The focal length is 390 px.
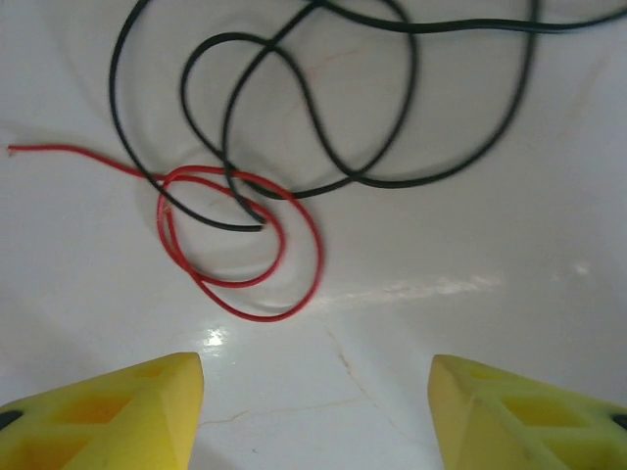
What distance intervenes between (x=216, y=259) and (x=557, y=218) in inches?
6.36

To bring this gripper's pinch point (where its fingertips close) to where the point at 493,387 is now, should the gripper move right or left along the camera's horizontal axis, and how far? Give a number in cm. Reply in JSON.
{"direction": "right", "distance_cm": 3.3}

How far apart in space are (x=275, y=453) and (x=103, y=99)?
0.756 feet

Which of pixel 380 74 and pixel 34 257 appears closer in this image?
pixel 380 74

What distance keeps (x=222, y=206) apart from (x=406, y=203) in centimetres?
9.0

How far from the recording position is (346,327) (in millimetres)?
199

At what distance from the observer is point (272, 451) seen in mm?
245

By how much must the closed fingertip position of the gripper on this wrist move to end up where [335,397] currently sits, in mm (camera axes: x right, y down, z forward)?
(12, 58, 122)

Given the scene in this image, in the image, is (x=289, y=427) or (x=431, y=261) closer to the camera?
(x=431, y=261)

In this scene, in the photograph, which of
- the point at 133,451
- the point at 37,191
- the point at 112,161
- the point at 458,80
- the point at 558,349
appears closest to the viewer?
the point at 133,451

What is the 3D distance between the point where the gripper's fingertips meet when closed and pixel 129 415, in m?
0.044

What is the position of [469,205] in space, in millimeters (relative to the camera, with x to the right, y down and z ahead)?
(67, -13, 163)

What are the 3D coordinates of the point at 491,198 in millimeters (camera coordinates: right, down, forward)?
(75, -15, 160)

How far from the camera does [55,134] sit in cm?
20.9

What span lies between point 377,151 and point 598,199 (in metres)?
0.088

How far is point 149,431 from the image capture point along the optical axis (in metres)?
0.066

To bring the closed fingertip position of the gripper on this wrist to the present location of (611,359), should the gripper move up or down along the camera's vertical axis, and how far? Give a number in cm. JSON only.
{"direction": "down", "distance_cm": 2.2}

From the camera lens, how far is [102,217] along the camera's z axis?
0.219m

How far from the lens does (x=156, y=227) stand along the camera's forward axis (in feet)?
0.693

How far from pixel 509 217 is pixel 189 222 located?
0.154 metres

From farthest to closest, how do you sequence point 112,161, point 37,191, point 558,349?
1. point 37,191
2. point 112,161
3. point 558,349

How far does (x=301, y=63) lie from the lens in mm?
163

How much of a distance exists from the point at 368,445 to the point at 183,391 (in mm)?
176

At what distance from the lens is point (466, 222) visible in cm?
16.6

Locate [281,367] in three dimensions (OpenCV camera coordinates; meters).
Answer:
(-0.017, 0.076, 0.220)

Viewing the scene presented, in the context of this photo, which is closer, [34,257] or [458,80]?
[458,80]

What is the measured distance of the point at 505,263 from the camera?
0.549 ft
